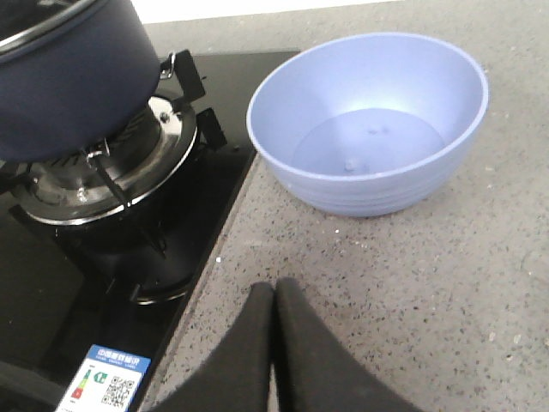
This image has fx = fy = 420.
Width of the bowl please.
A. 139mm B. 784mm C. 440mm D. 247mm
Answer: A
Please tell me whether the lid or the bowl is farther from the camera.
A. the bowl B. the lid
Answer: A
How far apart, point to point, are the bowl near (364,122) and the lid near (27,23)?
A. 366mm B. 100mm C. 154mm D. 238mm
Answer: D
